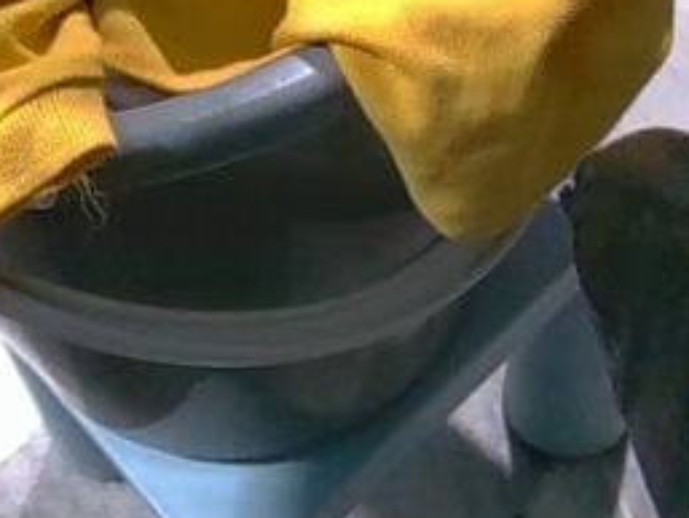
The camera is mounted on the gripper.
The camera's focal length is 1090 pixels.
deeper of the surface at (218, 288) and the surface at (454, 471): the surface at (454, 471)
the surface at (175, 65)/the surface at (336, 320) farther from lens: the surface at (336, 320)
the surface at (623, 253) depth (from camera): 0.100 meters
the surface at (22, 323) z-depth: 0.279 meters
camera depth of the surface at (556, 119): 0.259 meters
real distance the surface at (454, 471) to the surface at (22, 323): 0.568 meters
